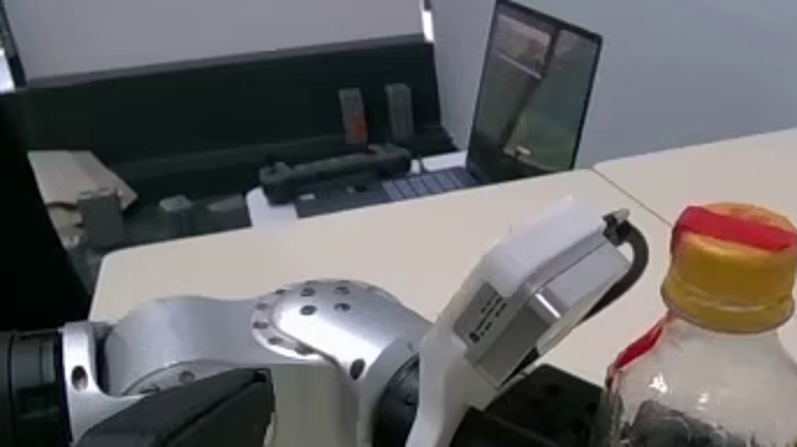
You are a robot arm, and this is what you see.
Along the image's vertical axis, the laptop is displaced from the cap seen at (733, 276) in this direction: up.
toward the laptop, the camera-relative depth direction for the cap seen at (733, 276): farther
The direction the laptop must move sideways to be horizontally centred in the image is left.
